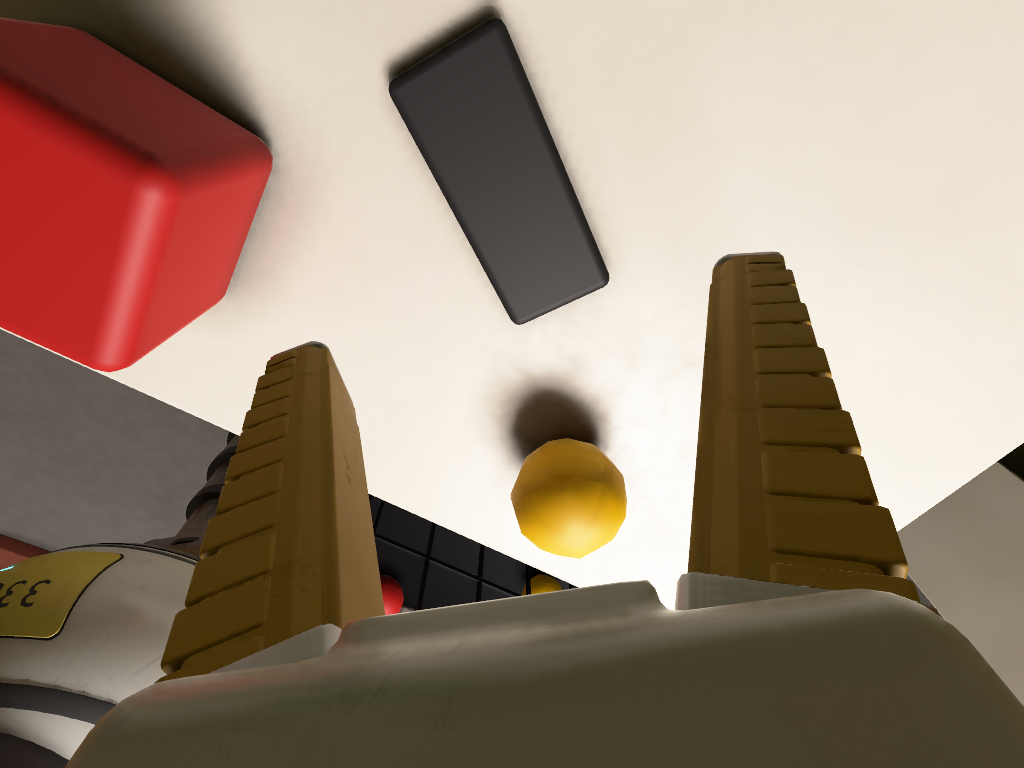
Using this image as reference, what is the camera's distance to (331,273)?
14.90 inches

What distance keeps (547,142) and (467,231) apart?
0.076 meters

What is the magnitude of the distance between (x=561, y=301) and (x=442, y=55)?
17.0 cm

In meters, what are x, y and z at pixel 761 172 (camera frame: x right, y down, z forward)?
(0.168, -0.142, 0.342)

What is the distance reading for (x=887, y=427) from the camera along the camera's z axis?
0.445m

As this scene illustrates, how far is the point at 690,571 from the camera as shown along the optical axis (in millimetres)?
65

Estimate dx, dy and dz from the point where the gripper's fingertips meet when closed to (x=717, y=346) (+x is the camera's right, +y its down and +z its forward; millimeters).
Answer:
(42, 7, -57)

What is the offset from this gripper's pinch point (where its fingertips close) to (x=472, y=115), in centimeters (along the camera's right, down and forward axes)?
(-2.7, -15.0, 14.5)

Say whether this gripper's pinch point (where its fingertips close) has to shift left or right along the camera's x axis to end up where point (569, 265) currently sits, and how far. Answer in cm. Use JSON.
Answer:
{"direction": "right", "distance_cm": 3.8}

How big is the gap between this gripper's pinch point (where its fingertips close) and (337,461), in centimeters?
7.8

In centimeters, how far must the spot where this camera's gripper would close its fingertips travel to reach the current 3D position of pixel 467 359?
24.9

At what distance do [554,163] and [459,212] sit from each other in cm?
7.0

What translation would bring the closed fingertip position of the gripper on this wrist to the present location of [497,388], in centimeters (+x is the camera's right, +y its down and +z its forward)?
(-1.5, 1.9, 26.0)

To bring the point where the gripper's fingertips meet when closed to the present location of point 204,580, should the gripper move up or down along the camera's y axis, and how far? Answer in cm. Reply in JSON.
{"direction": "down", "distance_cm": 4.6}

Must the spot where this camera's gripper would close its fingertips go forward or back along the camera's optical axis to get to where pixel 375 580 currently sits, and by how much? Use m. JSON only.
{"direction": "back", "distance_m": 0.065}

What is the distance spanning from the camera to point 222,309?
393mm

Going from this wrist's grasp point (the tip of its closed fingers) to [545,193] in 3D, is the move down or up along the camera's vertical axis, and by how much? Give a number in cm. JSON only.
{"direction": "up", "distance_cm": 11.0}

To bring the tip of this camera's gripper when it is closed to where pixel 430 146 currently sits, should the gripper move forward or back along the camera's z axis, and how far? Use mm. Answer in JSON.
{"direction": "forward", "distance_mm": 154}

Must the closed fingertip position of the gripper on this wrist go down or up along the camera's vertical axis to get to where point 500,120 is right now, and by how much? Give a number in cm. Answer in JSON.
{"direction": "up", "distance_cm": 14.7}

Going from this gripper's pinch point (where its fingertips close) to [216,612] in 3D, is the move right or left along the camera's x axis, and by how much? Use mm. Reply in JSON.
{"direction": "left", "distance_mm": 45}
